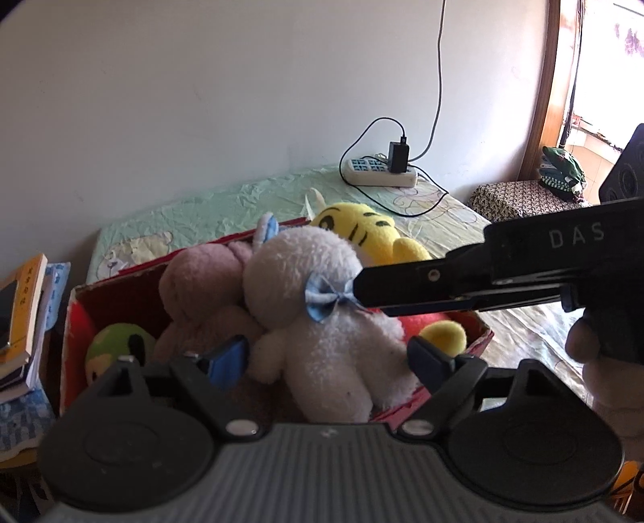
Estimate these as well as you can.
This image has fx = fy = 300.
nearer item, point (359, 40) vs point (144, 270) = Point (144, 270)
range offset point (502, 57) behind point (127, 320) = 0.546 meters
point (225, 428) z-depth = 0.057 meters
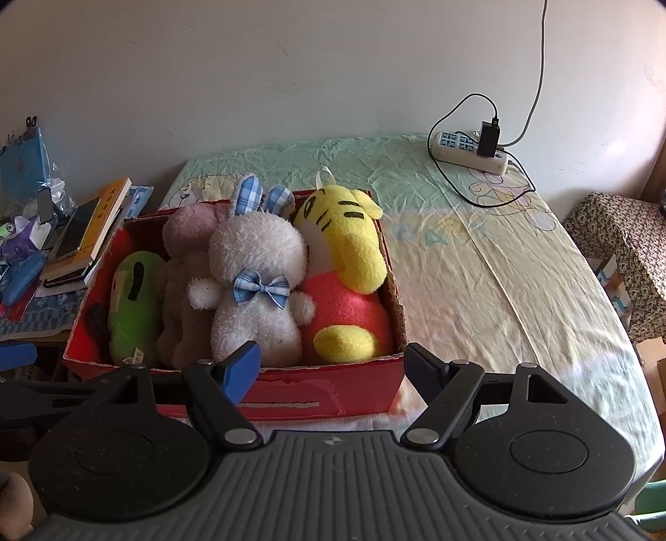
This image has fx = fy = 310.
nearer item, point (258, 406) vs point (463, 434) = Point (463, 434)
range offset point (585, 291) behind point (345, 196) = 0.112 meters
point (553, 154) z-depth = 0.717 meters
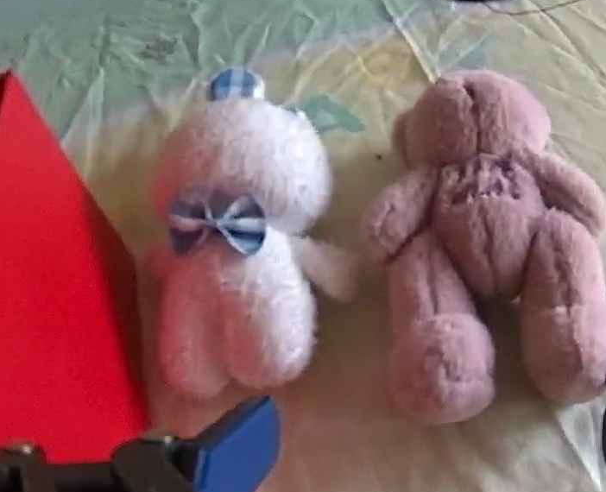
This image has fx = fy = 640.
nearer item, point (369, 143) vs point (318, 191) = Point (318, 191)
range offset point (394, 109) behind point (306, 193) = 0.079 meters
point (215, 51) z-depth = 0.406 meters
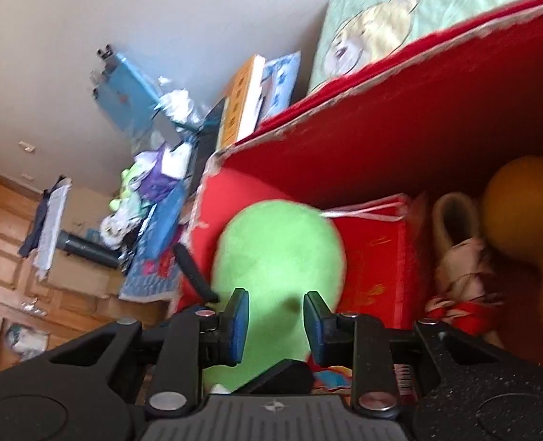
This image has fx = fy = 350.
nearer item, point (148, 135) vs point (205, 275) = Point (205, 275)
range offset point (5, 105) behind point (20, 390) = 0.977 meters
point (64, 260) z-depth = 1.014 meters
